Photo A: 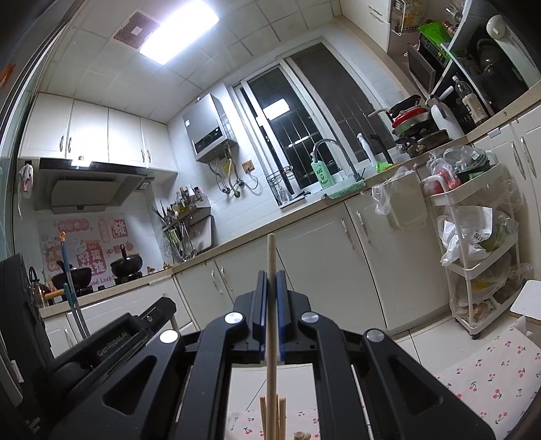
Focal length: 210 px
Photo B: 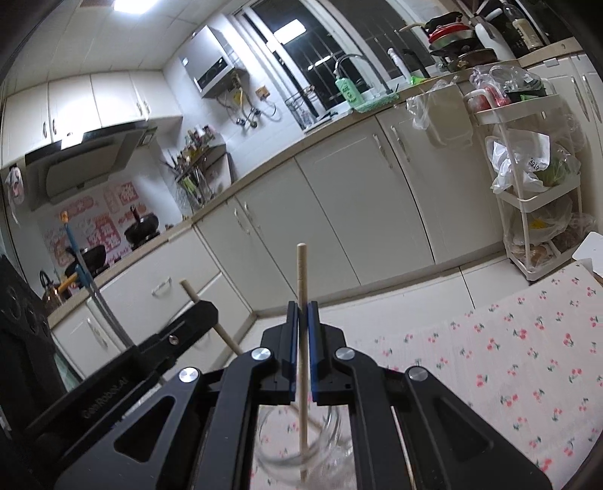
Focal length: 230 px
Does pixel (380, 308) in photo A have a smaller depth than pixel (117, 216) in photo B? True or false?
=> true
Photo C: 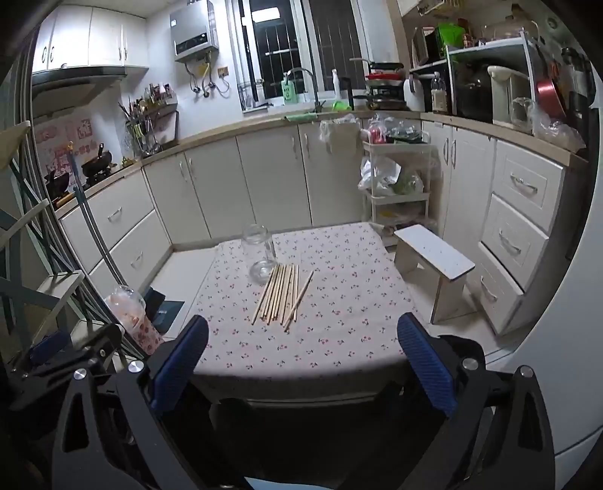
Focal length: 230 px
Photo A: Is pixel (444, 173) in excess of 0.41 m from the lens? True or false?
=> true
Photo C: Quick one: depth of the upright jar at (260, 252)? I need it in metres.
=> 0.583 m
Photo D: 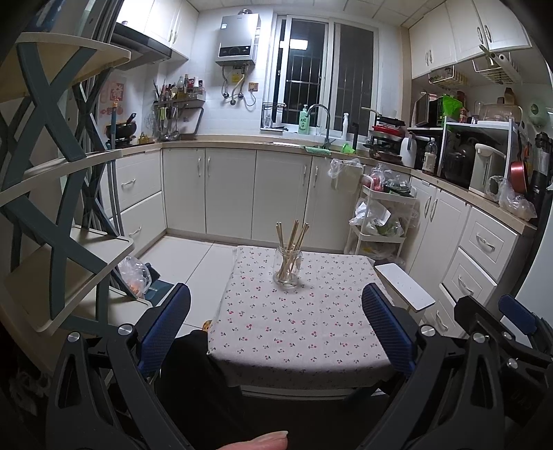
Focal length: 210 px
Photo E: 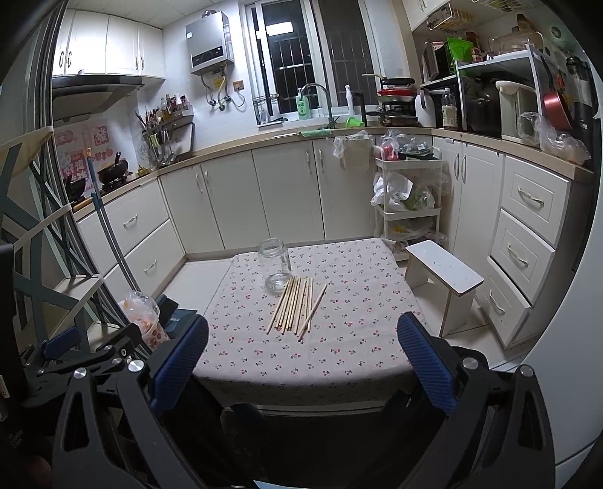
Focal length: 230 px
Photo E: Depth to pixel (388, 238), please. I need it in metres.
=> 1.266 m
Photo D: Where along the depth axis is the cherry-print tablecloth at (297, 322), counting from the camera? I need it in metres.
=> 0.503 m
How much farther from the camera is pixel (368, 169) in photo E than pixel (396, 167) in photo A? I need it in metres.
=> 0.500 m
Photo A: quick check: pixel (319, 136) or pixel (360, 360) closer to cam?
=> pixel (360, 360)
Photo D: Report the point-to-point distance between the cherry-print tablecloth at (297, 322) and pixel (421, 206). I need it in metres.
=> 1.158 m
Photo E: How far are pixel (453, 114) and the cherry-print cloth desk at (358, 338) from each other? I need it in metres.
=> 1.302 m
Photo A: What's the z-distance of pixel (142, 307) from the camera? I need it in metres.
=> 0.939 m
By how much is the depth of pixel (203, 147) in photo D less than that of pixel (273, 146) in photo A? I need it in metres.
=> 0.260 m
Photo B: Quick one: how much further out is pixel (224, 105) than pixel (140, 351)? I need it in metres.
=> 1.301 m
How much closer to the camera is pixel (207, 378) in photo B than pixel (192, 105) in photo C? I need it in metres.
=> 1.431 m
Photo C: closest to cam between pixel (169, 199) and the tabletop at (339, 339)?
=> the tabletop at (339, 339)
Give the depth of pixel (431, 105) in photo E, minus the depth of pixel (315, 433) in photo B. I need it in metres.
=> 0.917 m
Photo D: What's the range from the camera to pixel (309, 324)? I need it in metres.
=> 0.497 m
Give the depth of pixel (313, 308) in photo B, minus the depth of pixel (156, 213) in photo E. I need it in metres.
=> -1.278 m
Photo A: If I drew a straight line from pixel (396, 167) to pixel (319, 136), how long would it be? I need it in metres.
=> 0.900 m
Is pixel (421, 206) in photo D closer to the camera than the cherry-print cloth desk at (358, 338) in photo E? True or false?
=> false
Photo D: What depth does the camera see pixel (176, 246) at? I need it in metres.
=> 1.548 m
